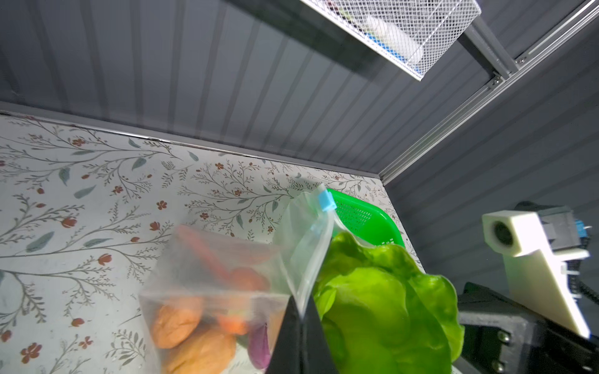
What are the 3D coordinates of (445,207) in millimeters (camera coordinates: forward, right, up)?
(680, 472, -61)

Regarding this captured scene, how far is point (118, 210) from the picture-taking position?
347mm

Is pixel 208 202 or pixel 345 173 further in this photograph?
pixel 345 173

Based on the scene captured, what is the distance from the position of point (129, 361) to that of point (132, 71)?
42.5 centimetres

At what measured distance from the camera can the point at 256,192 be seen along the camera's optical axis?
0.504 metres

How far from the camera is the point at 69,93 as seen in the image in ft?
1.251

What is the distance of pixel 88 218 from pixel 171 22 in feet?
1.031

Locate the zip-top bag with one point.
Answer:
(223,256)

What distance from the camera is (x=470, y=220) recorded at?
620 millimetres

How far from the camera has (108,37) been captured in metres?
0.331

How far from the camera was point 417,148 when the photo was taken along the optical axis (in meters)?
0.752

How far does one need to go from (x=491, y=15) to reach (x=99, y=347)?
2.793 feet

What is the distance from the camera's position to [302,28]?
382 millimetres

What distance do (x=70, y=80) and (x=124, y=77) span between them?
0.279 ft

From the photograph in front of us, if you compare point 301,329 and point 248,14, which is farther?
point 248,14

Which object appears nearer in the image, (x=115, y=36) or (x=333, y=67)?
(x=115, y=36)

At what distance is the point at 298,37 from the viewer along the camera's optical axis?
39.3 centimetres

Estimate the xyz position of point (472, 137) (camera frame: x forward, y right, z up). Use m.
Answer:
(0.632, 0.521, 0.139)
